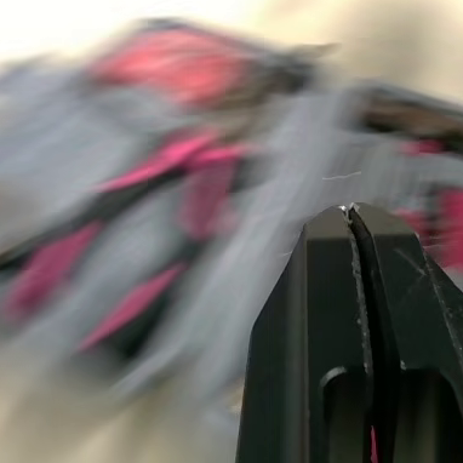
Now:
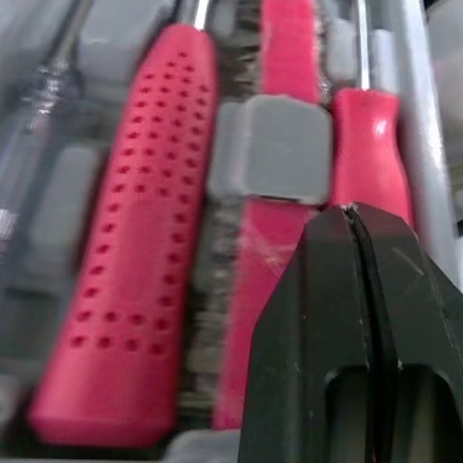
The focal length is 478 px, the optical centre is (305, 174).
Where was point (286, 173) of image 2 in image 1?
hidden
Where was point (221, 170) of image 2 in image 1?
hidden
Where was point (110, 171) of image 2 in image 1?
hidden
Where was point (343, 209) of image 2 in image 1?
on the gripper
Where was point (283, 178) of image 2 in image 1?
hidden
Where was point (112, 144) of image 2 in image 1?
hidden
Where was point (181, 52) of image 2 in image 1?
hidden
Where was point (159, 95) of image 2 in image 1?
hidden
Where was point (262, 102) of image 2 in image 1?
hidden
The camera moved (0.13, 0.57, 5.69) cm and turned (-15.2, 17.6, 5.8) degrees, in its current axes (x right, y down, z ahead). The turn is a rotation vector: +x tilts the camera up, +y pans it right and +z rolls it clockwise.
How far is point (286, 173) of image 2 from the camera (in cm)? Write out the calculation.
In image 1: hidden, so can't triangulate
Depth ~ 11.1 cm
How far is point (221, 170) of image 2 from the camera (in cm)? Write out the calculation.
In image 1: hidden, so can't triangulate
Depth ~ 11.2 cm
